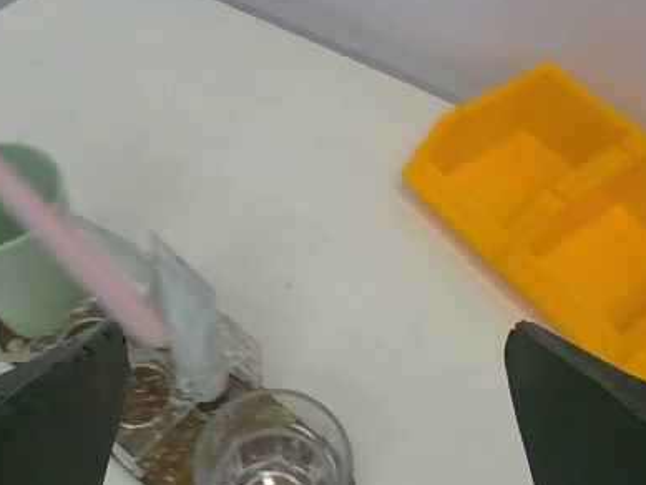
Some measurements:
<question>What's the distance to the point at (25, 249) from the camera position? Use cm. Round it.</question>
<answer>37 cm</answer>
<question>distance camera the point at (236, 384)
Use cm. Round it.</question>
<answer>42 cm</answer>
<question>Camera-to-point at (402, 406) range? Use cm. Round it.</question>
<answer>48 cm</answer>
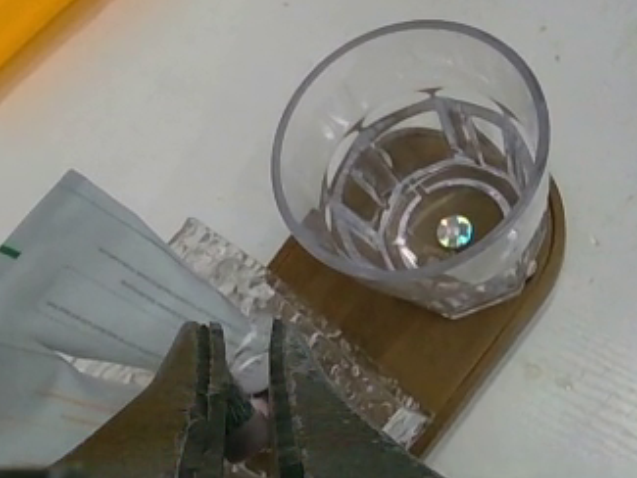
<question>What's the distance to the point at (242, 30) from the camera position? Use cm. Round it.</question>
<answer>41 cm</answer>
<question>distance camera the point at (124, 257)
Use cm. Round it.</question>
<answer>20 cm</answer>
<question>Camera-to-point at (175, 191) range? Use cm. Round it.</question>
<answer>40 cm</answer>
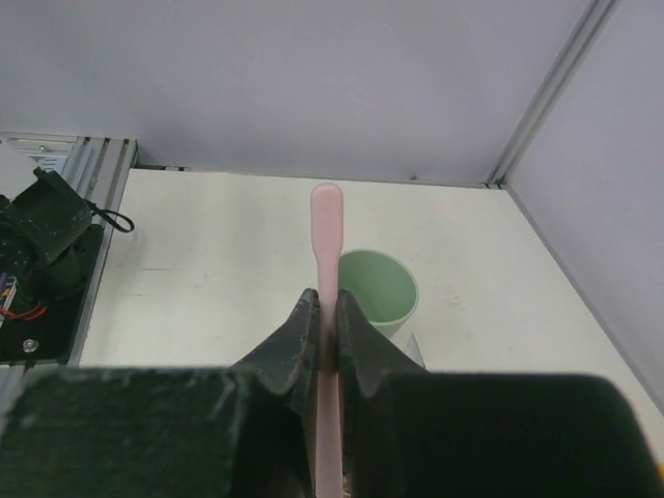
<question>What's the distance to the point at (572, 98) from the camera position? Use cm. Round it.</question>
<answer>70 cm</answer>
<question>distance camera the point at (157, 284)
Use cm. Round it.</question>
<answer>50 cm</answer>
<question>Camera-to-point at (450, 364) range? Use cm. Round it.</question>
<answer>51 cm</answer>
